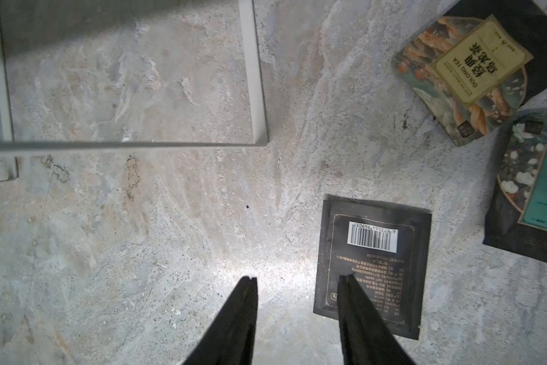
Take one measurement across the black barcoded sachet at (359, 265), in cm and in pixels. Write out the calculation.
Actual span ≈ 8.0 cm
Edges: (318, 261), (425, 272)
Span in the image = √((425 − 318)² + (272 − 261)²) = 108 px
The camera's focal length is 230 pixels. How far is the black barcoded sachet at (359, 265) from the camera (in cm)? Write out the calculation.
Depth = focal length × actual span / span in the image = 230 × 8.0 / 108 = 17.0 cm
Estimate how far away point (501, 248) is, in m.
0.158
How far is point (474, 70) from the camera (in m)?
0.157
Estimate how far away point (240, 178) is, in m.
0.196
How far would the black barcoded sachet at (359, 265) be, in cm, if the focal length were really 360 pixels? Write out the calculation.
Depth = focal length × actual span / span in the image = 360 × 8.0 / 108 = 26.7 cm
